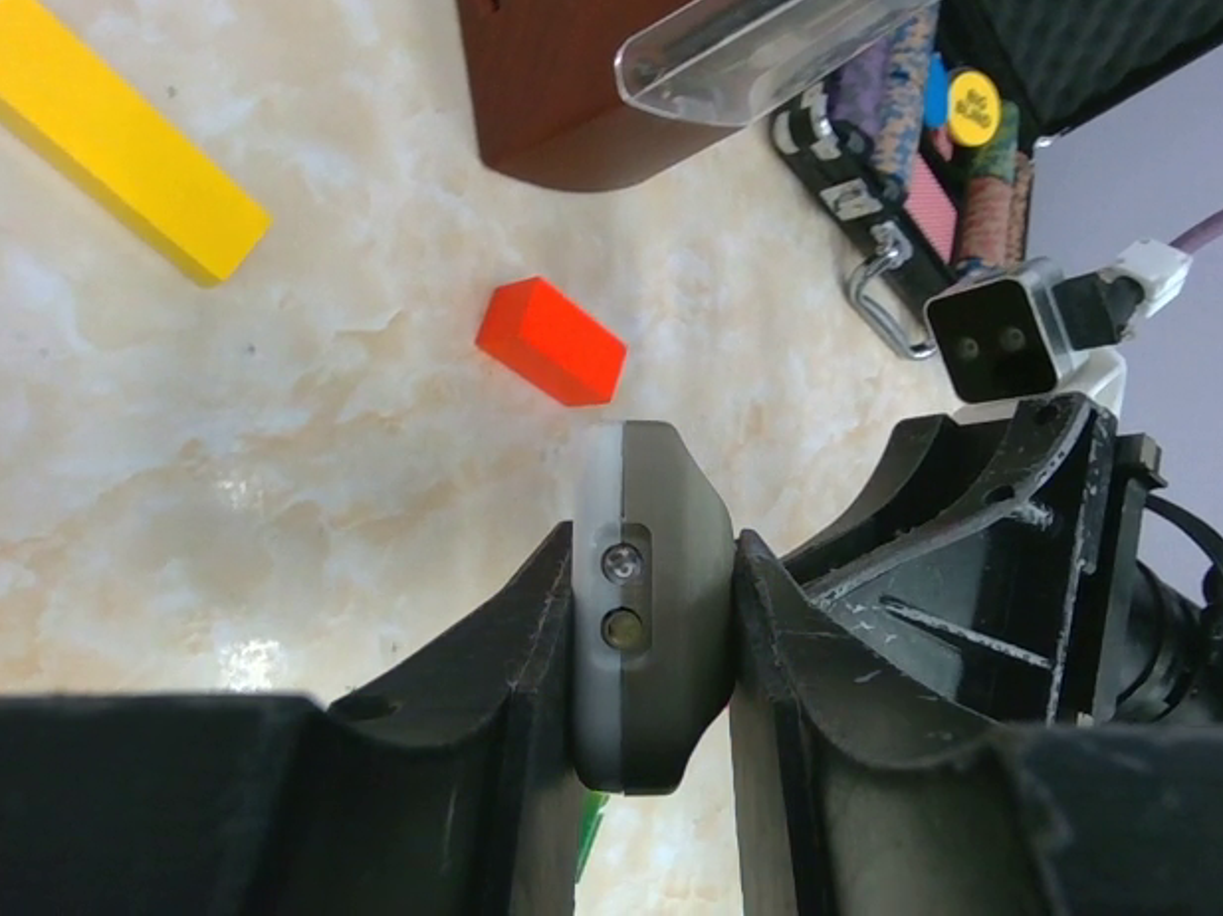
(1) If the camera image is displayed rotated a half-turn, which side, right or left, would the yellow block at [14, 58] be on relative to the red-orange block at [546, 340]?
Solution: right
(2) If the wrist camera were rolled a half turn about its viewing axis before the shot, which side of the yellow block at [14, 58] would the red-orange block at [546, 340] appear on, left or right?
Solution: left
(3) Suppose the lens is sharp at the distance of the yellow block at [14, 58]. Is the red-orange block at [546, 340] blurry from being in front of the focus or behind the focus?
Solution: behind the focus
